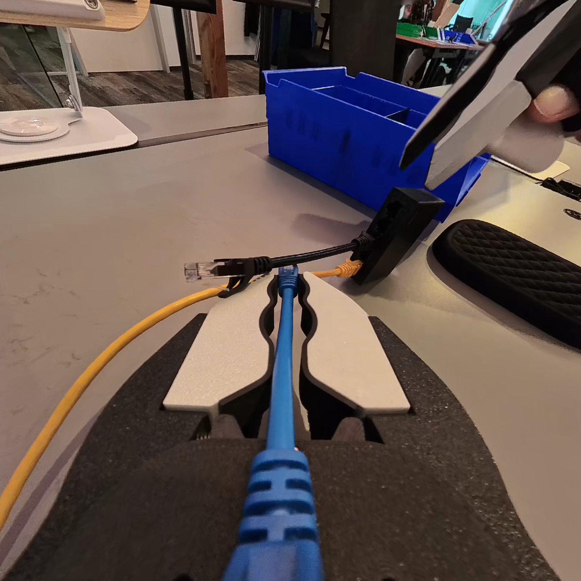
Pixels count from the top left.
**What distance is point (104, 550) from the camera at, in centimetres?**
3.8 cm

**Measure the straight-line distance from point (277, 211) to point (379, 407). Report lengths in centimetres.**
27.3 cm

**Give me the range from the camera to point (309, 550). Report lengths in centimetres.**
3.9 cm

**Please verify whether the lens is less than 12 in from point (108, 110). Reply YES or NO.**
NO

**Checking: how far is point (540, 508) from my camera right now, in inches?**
5.7 in

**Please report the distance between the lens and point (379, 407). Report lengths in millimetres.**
64 mm

